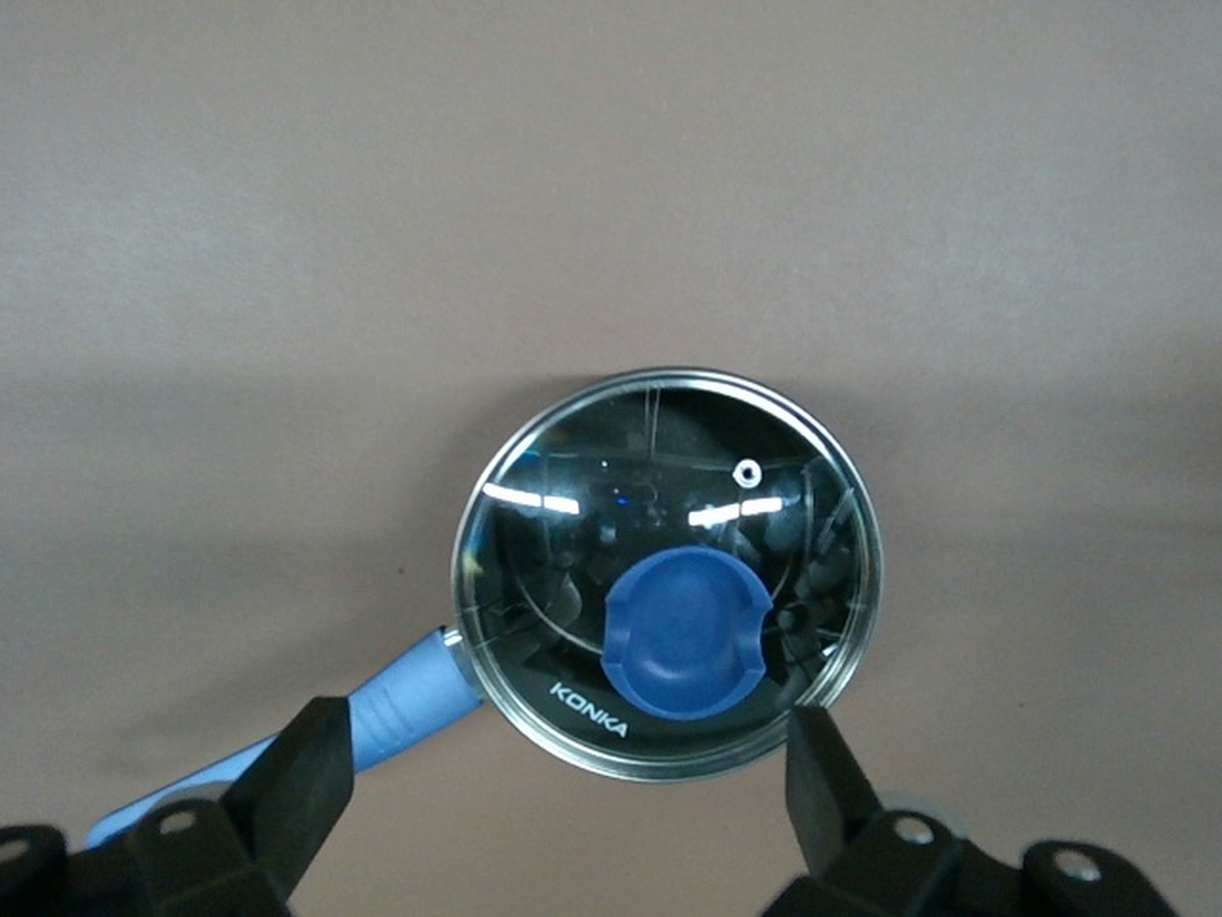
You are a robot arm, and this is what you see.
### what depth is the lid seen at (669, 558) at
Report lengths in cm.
24.2 cm

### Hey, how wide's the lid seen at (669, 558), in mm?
165 mm

